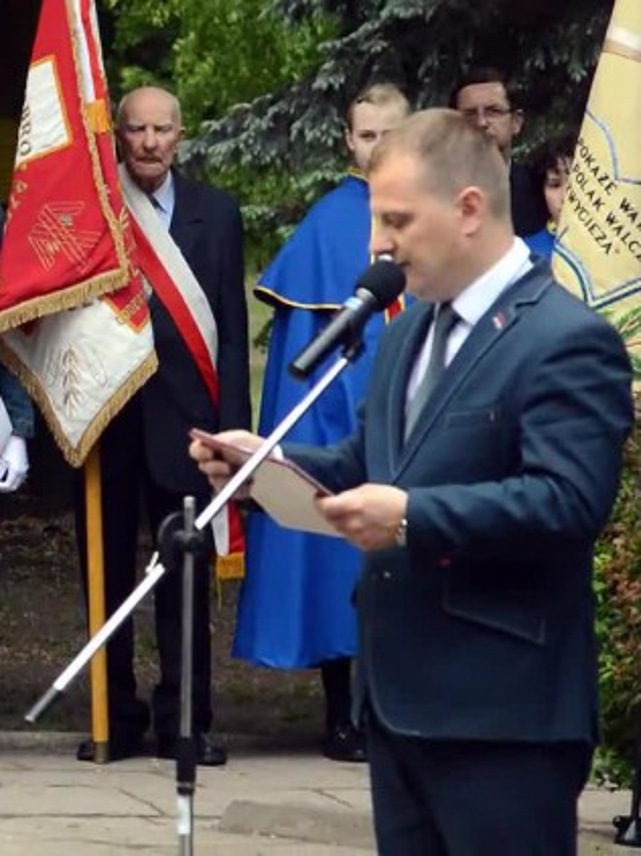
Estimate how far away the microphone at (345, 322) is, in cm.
931.2
